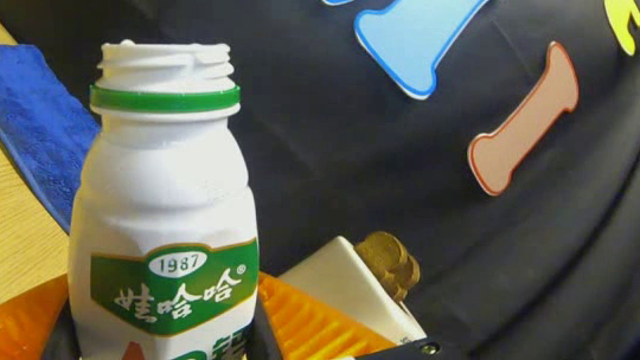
Of the blue cloth at (21, 110) and the spot at pixel (39, 34), the one with the larger depth is the spot at pixel (39, 34).
Measured point to point, the blue cloth at (21, 110) and the spot at pixel (202, 321) are 35.9 cm apart.
The spot at pixel (45, 27) lies at roughly 36.2 cm from the camera.
Seen from the camera, of the spot at pixel (66, 167) and the spot at pixel (112, 303) the further one is the spot at pixel (66, 167).
Between the spot at pixel (202, 321) and the spot at pixel (292, 261), the one that lies farther from the camera is the spot at pixel (292, 261).
